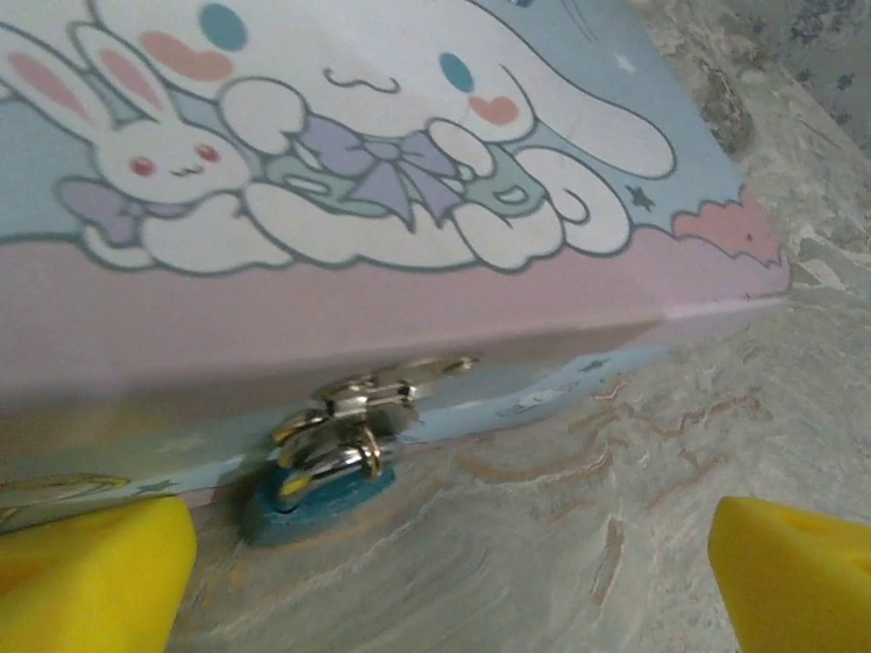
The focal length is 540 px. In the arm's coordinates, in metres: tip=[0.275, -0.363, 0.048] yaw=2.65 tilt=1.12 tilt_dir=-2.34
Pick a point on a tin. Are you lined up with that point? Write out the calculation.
Tin: at (410, 314)
Spot straight below the gripper: (374, 555)
Error right in the image ≈ -0.027 m (measured parallel to the ground, though from here the point appears right of the landing spot)
Error up in the image ≈ 0.010 m
Image right, in the arm's axes = (cos(yaw), sin(yaw)) = (cos(2.65), sin(2.65)) = (-0.882, 0.472)
Image up, in the arm's axes = (-sin(yaw), cos(yaw)) = (-0.472, -0.882)
Move = error right * image right + error up * image up = -0.027 * (-0.882, 0.472) + 0.010 * (-0.472, -0.882) = (0.019, -0.022) m
Goal = tip + move = (0.275, -0.363) + (0.019, -0.022) = (0.294, -0.385) m
Length of the move = sqrt(0.019^2 + (-0.022)^2) = 0.029 m
Lined up (within 0.02 m)? 0.029 >= 0.02, so no
